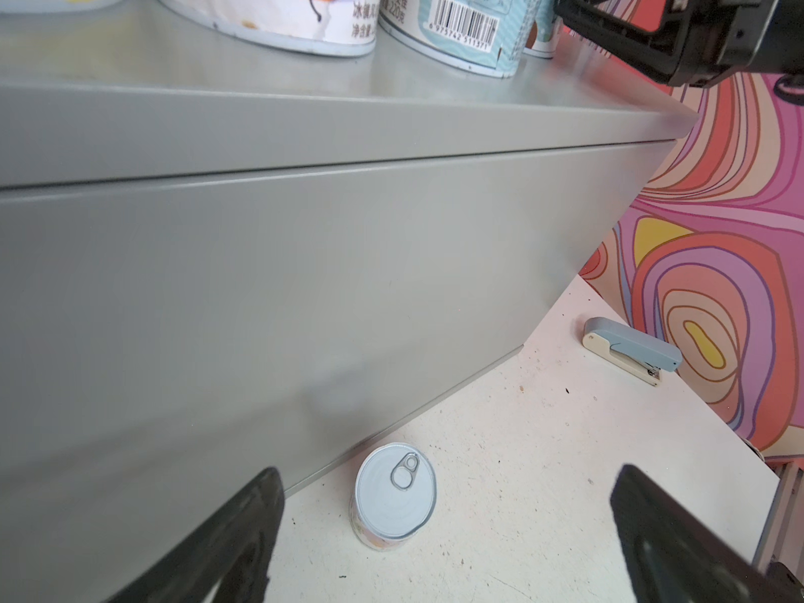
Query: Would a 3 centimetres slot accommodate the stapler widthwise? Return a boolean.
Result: false
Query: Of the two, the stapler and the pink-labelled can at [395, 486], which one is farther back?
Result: the stapler
